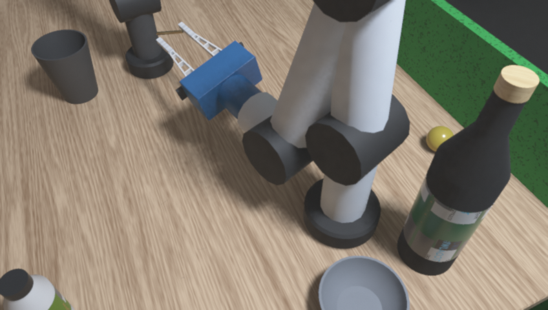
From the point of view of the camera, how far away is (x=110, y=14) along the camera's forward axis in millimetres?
983

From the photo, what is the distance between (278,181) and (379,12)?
0.254 m

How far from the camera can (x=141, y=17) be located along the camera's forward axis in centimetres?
75.0

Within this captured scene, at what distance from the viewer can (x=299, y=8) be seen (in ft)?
3.286

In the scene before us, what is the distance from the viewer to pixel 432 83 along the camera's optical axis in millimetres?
783

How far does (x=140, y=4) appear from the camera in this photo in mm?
725

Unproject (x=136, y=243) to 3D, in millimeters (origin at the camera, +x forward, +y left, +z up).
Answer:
(595, 191, -123)

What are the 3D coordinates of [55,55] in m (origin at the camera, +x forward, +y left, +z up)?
(0.766, 0.392, 0.179)

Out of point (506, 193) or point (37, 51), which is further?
point (37, 51)

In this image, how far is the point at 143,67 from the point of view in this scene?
804 millimetres

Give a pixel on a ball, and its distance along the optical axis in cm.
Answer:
[438,136], 67.7 cm

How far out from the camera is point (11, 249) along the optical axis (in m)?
0.589

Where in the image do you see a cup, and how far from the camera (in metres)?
[68, 69], 0.716 metres

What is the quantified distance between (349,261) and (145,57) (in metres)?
0.538

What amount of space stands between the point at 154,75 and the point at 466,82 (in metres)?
0.561

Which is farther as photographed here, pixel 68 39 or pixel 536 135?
pixel 68 39

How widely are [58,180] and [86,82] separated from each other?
19.1cm

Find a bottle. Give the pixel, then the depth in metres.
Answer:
[464, 179], 0.422 metres

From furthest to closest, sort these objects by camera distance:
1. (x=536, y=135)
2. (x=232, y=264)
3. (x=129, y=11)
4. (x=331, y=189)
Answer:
(x=129, y=11) > (x=536, y=135) > (x=232, y=264) > (x=331, y=189)

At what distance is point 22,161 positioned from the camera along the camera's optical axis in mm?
693
